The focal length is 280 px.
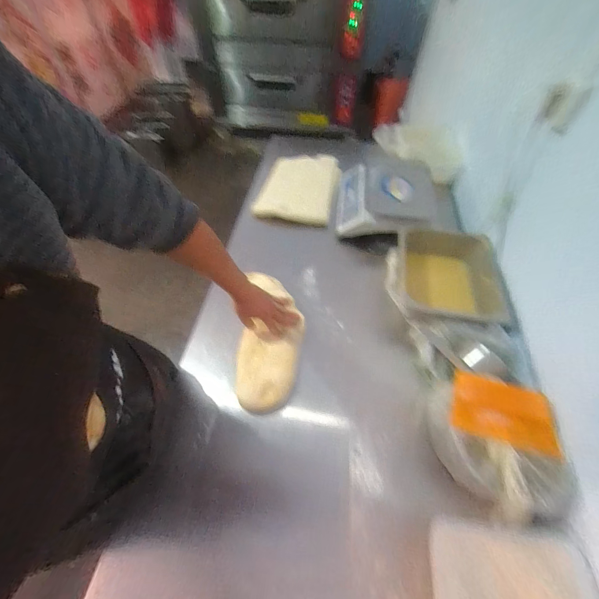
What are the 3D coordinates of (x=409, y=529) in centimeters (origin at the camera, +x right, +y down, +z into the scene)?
(21.3, 44.3, 54.8)

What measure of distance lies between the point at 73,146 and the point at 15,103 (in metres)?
0.054

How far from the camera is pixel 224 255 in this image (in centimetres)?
56.3

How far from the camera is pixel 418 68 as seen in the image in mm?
2204

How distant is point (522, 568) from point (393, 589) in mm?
215

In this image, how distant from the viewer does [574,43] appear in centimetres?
68.4

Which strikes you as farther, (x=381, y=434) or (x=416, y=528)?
(x=381, y=434)

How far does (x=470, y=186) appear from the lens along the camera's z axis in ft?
3.776

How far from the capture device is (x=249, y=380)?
0.670m

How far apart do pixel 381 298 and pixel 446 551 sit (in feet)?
1.878

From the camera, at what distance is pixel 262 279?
82.8 centimetres

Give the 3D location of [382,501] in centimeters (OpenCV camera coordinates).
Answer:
(17.2, 42.0, 58.9)

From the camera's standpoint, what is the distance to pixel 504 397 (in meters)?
0.558

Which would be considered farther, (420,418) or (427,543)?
(420,418)

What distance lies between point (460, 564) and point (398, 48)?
9.382ft

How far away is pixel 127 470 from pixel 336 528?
429mm

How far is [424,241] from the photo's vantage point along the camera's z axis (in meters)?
0.930

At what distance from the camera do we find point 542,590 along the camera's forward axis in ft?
1.474

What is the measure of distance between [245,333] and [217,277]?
0.211 meters

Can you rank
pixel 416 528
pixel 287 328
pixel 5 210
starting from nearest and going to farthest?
pixel 5 210 → pixel 416 528 → pixel 287 328

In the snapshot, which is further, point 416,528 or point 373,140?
point 373,140

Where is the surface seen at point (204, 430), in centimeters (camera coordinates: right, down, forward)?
(-21.6, 29.6, 64.4)

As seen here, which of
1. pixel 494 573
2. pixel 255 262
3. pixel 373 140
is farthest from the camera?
pixel 373 140
